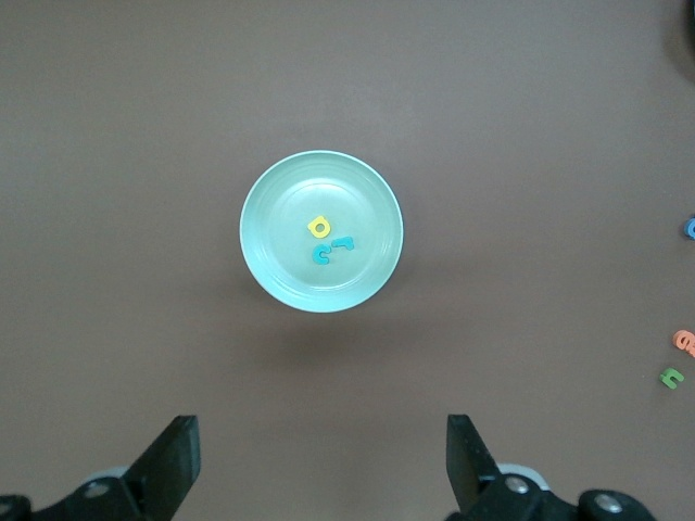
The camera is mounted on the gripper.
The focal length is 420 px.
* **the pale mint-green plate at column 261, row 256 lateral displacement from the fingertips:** 4 inches left
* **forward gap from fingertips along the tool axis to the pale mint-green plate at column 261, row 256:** 14 inches
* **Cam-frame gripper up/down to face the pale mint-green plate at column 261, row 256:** Up
